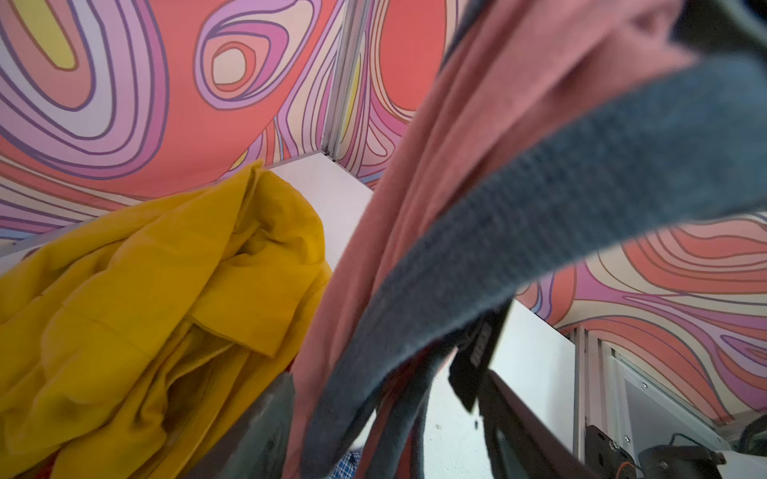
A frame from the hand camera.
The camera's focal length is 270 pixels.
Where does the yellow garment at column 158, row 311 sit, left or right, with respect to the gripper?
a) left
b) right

a

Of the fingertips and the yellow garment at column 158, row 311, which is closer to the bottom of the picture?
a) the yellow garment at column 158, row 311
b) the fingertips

b

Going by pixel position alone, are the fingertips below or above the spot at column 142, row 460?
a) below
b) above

b

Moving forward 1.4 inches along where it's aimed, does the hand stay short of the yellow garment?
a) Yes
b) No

a

